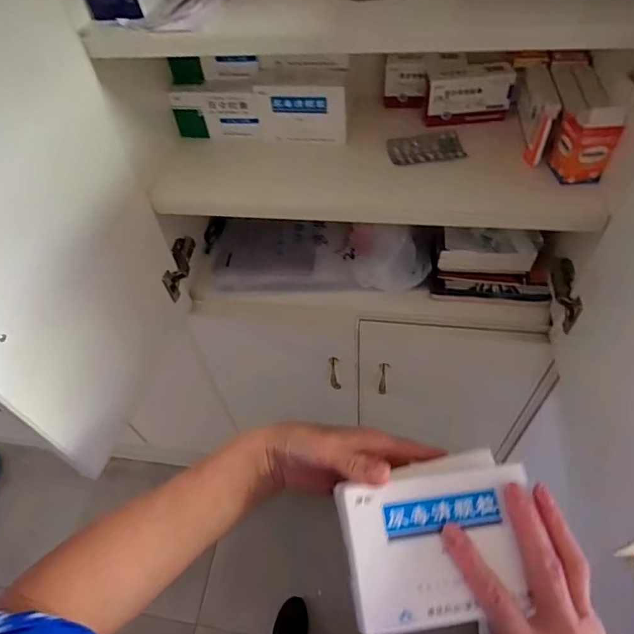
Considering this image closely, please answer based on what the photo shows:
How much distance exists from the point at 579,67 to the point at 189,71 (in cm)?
55.2

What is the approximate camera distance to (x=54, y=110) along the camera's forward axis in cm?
44.5

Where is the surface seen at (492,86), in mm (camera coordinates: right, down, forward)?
(251, -330, 657)

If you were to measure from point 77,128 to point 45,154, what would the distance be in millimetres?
52

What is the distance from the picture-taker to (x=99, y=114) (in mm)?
501

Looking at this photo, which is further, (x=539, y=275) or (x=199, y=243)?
(x=199, y=243)

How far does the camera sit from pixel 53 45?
43.0 cm

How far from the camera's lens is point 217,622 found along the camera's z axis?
1.27 metres

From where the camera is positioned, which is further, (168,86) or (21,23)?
(168,86)

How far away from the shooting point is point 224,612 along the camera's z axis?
1284 millimetres

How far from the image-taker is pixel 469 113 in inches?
26.94

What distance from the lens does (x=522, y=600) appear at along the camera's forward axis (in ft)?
0.99

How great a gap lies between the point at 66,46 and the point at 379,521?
0.52 m

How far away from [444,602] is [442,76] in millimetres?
642

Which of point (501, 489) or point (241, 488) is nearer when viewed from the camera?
point (501, 489)

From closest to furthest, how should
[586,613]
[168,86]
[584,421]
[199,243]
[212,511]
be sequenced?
[586,613] < [212,511] < [584,421] < [168,86] < [199,243]

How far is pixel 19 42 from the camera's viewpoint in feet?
1.32

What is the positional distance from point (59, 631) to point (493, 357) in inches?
31.87

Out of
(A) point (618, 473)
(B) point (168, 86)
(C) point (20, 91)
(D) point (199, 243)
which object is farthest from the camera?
(D) point (199, 243)

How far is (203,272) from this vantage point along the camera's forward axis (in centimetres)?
82.8

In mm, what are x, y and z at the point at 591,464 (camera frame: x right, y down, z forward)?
(343, 184, 585)

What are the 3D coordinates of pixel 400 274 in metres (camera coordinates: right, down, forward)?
(0.129, -0.067, 0.717)

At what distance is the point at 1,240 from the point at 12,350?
0.364ft
